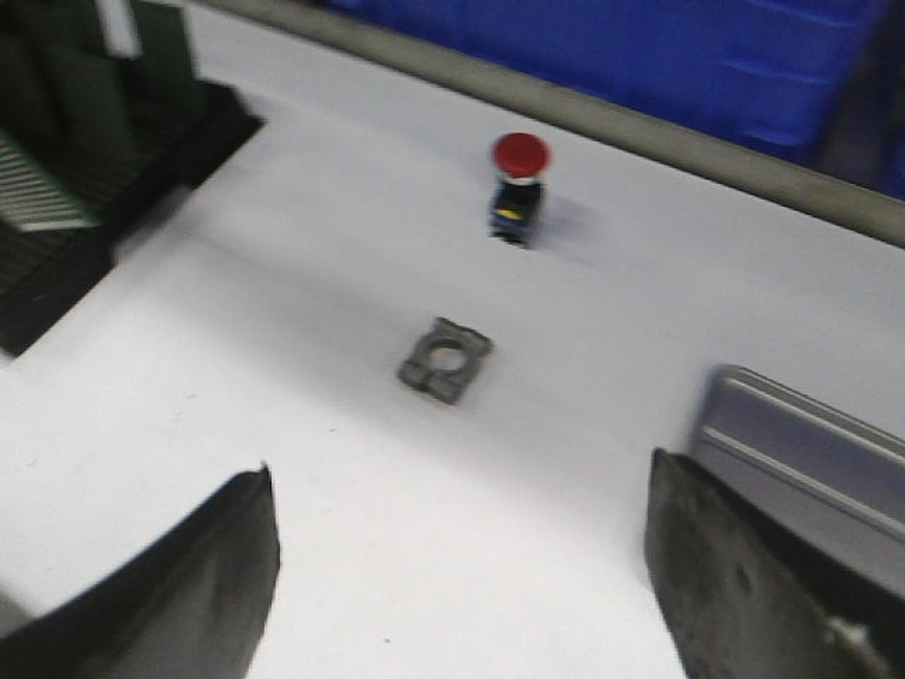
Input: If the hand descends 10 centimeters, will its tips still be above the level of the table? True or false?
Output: true
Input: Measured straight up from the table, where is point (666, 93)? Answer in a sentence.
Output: It's 5.5 centimeters up.
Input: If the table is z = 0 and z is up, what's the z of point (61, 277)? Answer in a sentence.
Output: Its height is 1.9 centimeters.
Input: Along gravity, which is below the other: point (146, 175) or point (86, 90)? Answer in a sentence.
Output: Point (146, 175) is lower.
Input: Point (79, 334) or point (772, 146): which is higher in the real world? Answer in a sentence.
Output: It's point (772, 146).
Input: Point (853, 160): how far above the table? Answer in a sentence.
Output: It's 4.1 centimeters up.
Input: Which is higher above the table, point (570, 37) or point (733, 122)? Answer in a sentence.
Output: It's point (570, 37).
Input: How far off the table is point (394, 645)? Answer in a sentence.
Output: It's 0.0 centimeters up.
